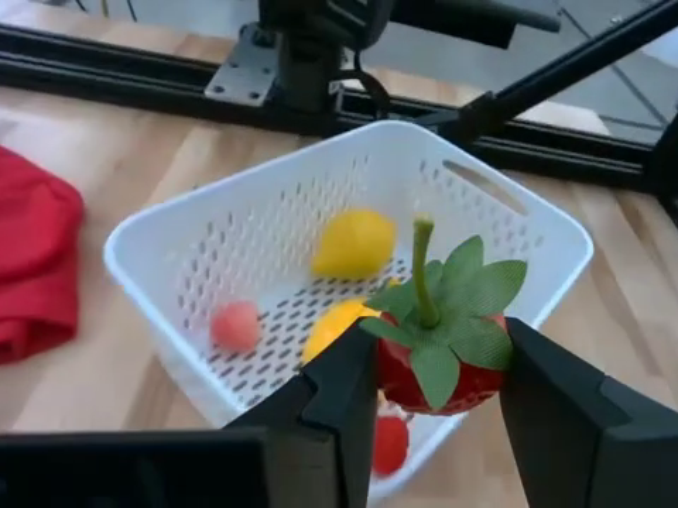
Question: From the small pink berry, which vertical direction in the image leads to the yellow lemon? Say up or down.
Answer: up

Question: Measured against the yellow lemon, does the small pink berry sit left or right in the frame?
Answer: left

Question: Is the width of the small pink berry too great for fingers that open to 60 mm? (yes/no)
Answer: no

